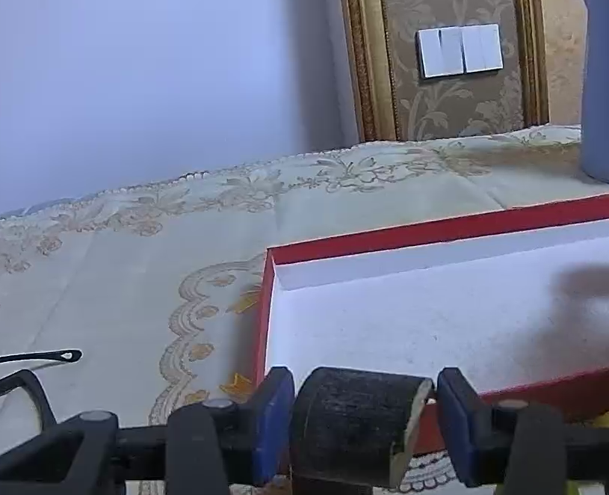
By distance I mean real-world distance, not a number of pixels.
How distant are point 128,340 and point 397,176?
36.1cm

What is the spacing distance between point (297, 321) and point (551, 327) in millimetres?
163

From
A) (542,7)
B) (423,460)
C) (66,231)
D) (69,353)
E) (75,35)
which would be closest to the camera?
(423,460)

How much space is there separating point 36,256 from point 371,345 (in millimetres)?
414

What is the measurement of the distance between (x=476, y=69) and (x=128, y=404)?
35.83 inches

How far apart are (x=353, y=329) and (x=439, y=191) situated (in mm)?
259

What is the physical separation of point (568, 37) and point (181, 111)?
817 millimetres

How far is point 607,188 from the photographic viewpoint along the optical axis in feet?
1.646

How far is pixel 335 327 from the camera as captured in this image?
35.3 cm

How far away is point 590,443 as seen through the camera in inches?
3.39

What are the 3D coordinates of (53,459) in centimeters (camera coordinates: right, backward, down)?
(-4.4, -8.4, 3.6)

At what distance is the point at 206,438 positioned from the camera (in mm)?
89

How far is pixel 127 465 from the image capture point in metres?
0.094

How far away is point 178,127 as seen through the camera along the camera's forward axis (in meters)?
0.992

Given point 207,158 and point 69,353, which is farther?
point 207,158

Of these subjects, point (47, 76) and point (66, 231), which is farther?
point (47, 76)

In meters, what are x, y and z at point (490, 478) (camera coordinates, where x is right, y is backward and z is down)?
(0.034, -0.094, 0.044)

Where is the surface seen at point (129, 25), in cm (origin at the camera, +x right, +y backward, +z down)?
(-32.1, -90.9, -39.3)

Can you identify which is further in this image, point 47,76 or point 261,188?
point 47,76

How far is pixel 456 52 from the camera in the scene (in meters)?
0.967

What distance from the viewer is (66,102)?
3.033 feet

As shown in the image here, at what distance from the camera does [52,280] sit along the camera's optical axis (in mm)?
502

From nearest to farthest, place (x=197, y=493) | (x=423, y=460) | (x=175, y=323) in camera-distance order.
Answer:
1. (x=197, y=493)
2. (x=423, y=460)
3. (x=175, y=323)
